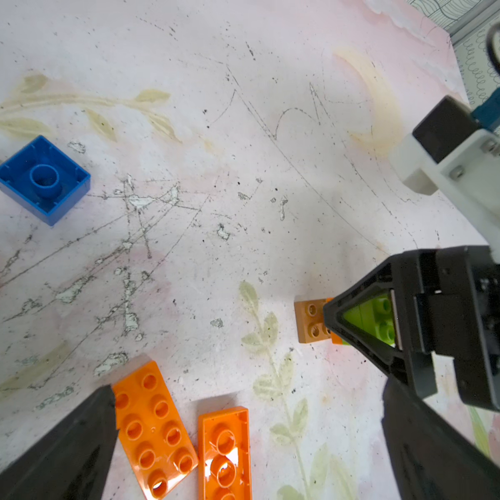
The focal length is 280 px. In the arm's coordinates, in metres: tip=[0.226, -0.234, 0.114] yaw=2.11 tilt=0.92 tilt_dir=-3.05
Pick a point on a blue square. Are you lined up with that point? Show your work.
Blue square: pixel (41, 178)
Where the gripper would land if it went straight down: (171, 376)
Offset right in the picture ≈ -0.086 m
Offset up in the picture ≈ 0.099 m
Picture right, in the arm's axes = (cos(yaw), sin(yaw)) = (cos(2.11), sin(2.11)) = (-0.513, 0.858)
Picture up, in the arm's axes = (-sin(yaw), cos(yaw)) = (-0.858, -0.513)
Move = offset right * picture right + offset up * picture up = -0.086 * (-0.513, 0.858) + 0.099 * (-0.858, -0.513) = (-0.041, -0.125) m
Goal = tip + move = (0.226, -0.234) + (-0.041, -0.125) = (0.185, -0.359) m
Distance to move = sqrt((-0.041)^2 + (-0.125)^2) = 0.132 m
Lined up (within 0.02 m)? 0.132 >= 0.02, so no
